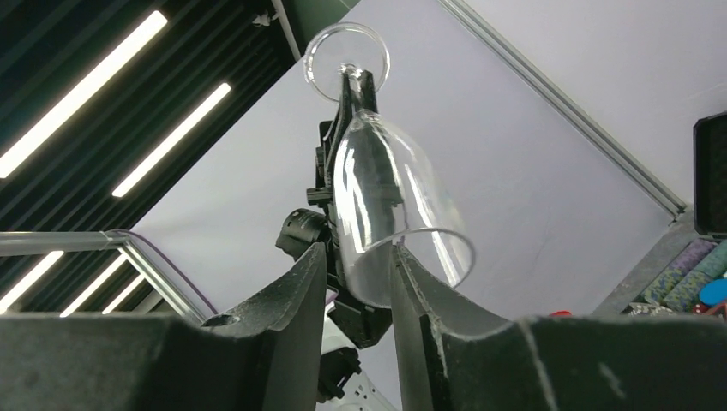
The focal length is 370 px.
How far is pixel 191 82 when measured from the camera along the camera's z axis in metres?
2.498

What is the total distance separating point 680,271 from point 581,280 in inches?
11.72

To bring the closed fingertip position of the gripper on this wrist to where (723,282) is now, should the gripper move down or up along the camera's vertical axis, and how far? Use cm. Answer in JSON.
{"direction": "down", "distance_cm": 9.4}

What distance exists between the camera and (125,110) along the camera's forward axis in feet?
7.435

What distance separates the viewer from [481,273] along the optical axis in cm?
91.1

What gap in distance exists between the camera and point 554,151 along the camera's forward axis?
0.922 meters

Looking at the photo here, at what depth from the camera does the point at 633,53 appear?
2.248 ft

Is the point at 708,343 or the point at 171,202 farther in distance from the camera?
the point at 171,202

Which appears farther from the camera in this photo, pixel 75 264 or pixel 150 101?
pixel 75 264

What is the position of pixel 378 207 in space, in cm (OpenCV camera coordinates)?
(0.8, 0.0, 16.7)

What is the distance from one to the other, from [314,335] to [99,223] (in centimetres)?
339.5

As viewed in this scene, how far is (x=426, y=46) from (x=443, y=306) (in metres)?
0.973

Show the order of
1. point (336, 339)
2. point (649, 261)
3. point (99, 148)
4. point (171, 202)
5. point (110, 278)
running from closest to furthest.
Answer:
point (336, 339) < point (649, 261) < point (171, 202) < point (99, 148) < point (110, 278)

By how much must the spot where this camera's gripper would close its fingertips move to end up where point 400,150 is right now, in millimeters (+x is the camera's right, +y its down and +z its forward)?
(21, -45, 39)

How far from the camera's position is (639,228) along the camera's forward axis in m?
0.905

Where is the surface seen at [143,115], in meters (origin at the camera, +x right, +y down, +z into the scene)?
(-1.420, -0.597, 2.395)

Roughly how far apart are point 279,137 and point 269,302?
0.898 m

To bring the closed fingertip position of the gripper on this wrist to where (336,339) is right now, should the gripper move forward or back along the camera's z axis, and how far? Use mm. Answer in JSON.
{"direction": "forward", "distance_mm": 307}

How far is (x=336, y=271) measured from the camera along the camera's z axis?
0.387 metres

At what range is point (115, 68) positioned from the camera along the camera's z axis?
1.939 m

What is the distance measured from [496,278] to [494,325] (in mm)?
908

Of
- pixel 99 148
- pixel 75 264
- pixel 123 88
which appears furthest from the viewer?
pixel 75 264

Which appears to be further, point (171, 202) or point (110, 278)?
point (110, 278)

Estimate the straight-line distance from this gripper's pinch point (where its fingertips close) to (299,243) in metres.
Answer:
0.244

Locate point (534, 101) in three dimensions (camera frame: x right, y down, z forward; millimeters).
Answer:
(436, -266, 929)

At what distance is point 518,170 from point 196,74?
230.6cm

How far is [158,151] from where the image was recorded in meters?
2.701
